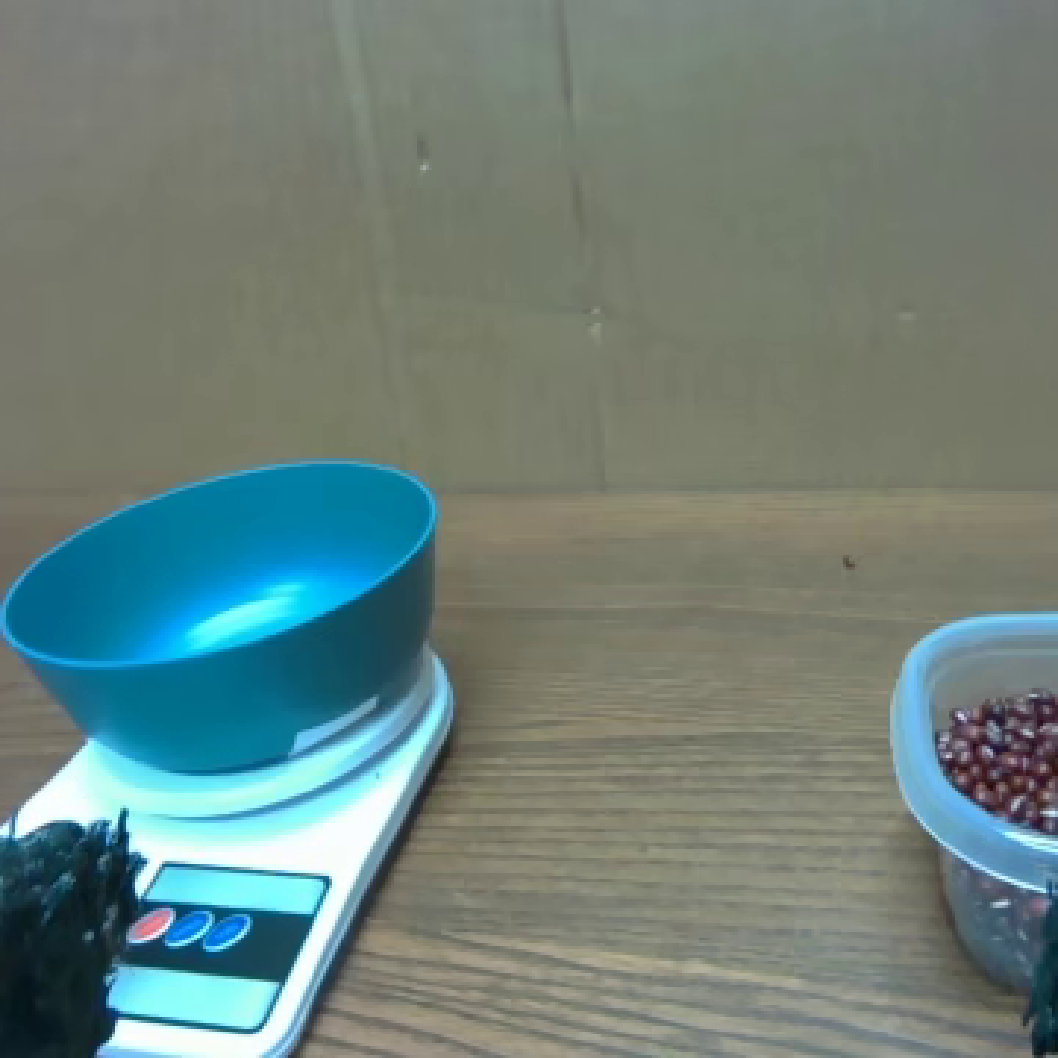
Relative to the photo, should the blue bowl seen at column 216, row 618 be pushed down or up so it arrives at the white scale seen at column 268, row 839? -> down
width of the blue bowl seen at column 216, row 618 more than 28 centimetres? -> no
